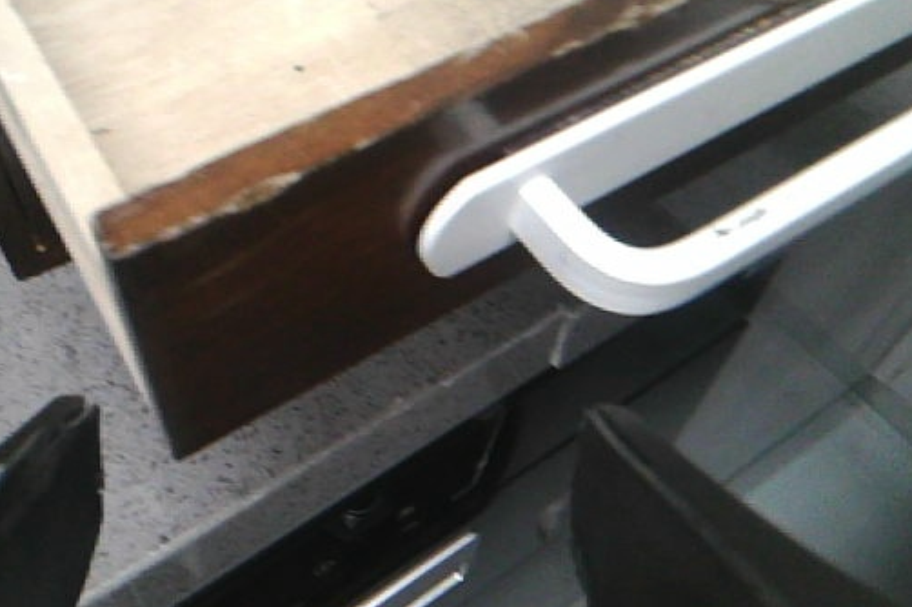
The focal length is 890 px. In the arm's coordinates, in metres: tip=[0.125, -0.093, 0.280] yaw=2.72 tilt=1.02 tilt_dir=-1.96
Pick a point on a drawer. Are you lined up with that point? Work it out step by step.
Drawer: at (289, 244)
Going straight down, the gripper lands: below the picture
Gap right in the picture ≈ -0.009 m
Gap up in the picture ≈ 0.041 m
Picture right, in the arm's axes = (cos(yaw), sin(yaw)) = (cos(2.72), sin(2.72)) = (-0.912, 0.409)
Picture up, in the arm's axes = (-sin(yaw), cos(yaw)) = (-0.409, -0.912)
Move = gap right * picture right + gap up * picture up = -0.009 * (-0.912, 0.409) + 0.041 * (-0.409, -0.912) = (-0.009, -0.041) m
New position = tip + move = (0.125, -0.093) + (-0.009, -0.041) = (0.116, -0.134) m
Distance to move = sqrt((-0.009)^2 + (-0.041)^2) = 0.042 m
Lined up (within 0.02 m)? 0.042 >= 0.02, so no
